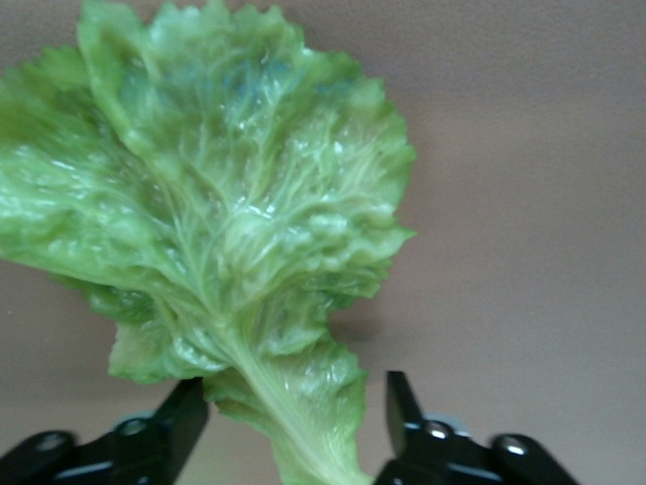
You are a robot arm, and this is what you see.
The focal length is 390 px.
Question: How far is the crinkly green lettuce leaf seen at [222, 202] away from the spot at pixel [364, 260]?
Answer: 4.0 cm

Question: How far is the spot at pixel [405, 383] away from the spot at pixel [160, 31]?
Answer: 12.8 cm

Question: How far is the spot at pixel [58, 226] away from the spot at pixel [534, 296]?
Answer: 15.0 cm

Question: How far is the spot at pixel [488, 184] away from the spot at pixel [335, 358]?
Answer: 7.8 cm

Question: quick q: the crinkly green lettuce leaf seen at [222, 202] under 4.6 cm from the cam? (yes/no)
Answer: no

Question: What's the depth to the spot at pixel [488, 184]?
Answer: 11.4 cm

